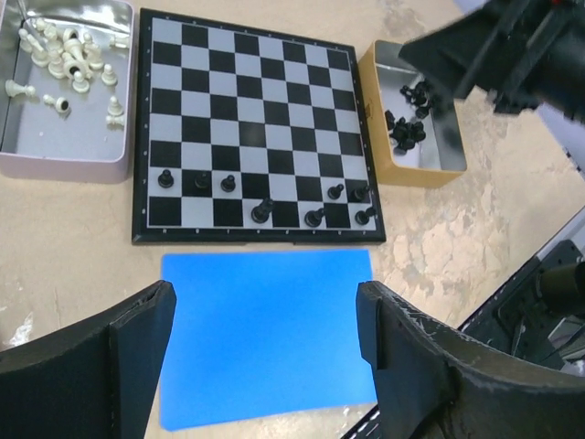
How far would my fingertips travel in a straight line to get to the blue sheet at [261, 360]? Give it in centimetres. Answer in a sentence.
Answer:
The blue sheet at [261, 360] is located 26.3 centimetres from the end effector's fingertips.
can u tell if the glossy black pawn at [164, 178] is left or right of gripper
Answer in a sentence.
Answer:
To reach the glossy black pawn at [164, 178], the hand has to go left.
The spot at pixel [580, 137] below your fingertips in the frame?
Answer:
No.
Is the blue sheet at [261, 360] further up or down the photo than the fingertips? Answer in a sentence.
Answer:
In the photo, the blue sheet at [261, 360] appears further down.
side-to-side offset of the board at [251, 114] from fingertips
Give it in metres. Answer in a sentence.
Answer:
Centering the tool tip on the board at [251, 114] calls for a sideways translation of 0.038 metres left.
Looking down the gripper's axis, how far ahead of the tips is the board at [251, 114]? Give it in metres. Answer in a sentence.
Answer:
Moving straight along its axis, the tool tip reaches the level of the board at [251, 114] after 0.319 metres.
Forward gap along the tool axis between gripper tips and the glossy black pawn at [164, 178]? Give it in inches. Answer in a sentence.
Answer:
Only counting the approach direction, the glossy black pawn at [164, 178] is forward of the fingertip plane by 8.3 inches.
